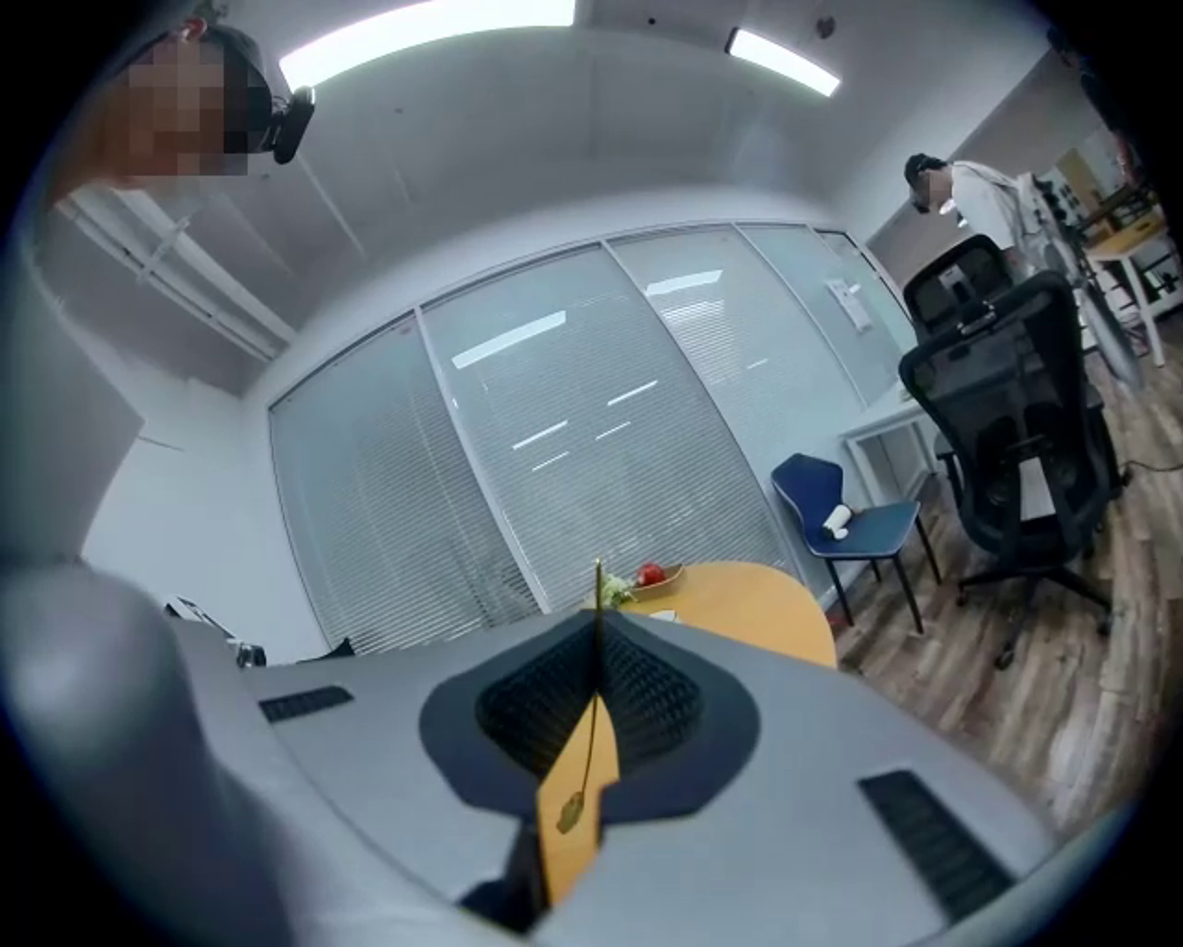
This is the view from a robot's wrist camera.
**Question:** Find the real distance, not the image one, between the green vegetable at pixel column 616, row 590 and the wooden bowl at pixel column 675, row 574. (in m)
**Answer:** About 0.190 m.

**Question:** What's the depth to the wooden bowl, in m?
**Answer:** About 0.808 m.

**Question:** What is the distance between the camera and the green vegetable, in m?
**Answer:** About 0.836 m.

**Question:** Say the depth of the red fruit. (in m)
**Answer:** About 0.794 m.

